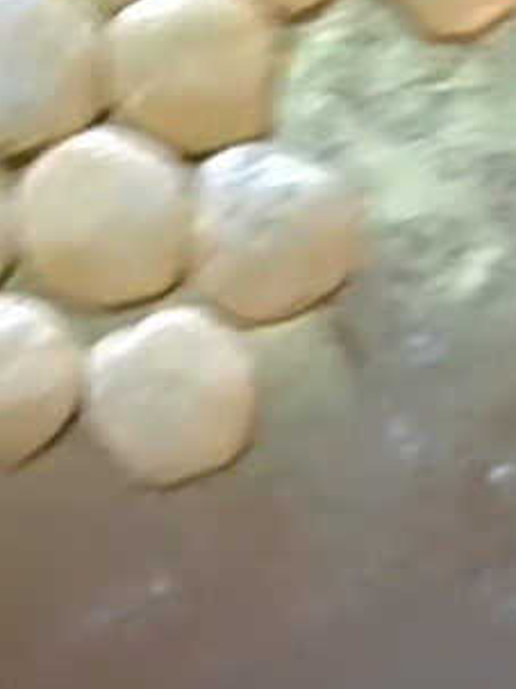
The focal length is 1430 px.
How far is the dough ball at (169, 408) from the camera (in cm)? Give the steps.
Opposite edges: (172, 306), (172, 487)
Actual span ~ 5.9 cm
Span in the image = 487 - 306 = 181 px
Distance = focal length * actual span / span in the image = 1430 * 5.9 / 181 = 46.6 cm
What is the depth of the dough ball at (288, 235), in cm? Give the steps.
Opposite edges: (268, 143), (268, 325)
Actual span ~ 6.0 cm
Span in the image = 325 - 143 = 182 px
Distance = focal length * actual span / span in the image = 1430 * 6.0 / 182 = 47.1 cm
